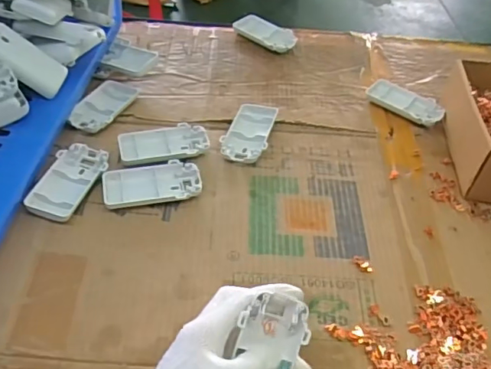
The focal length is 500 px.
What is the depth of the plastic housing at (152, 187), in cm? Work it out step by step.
Opposite edges: (102, 192), (201, 177)
True size ≈ 10.1 cm
Apparent size = sqrt((201 - 102)^2 + (192 - 177)^2) = 100 px
Depth = focal length * true size / apparent size = 500 * 10.1 / 100 = 50.5 cm
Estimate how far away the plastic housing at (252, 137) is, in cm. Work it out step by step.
Opposite edges: (255, 104), (238, 162)
True size ≈ 7.0 cm
Apparent size = sqrt((255 - 238)^2 + (162 - 104)^2) = 60 px
Depth = focal length * true size / apparent size = 500 * 7.0 / 60 = 58.3 cm
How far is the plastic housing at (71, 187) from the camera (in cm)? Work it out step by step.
Opposite edges: (92, 148), (40, 216)
True size ≈ 8.6 cm
Apparent size = sqrt((92 - 40)^2 + (216 - 148)^2) = 86 px
Depth = focal length * true size / apparent size = 500 * 8.6 / 86 = 50.0 cm
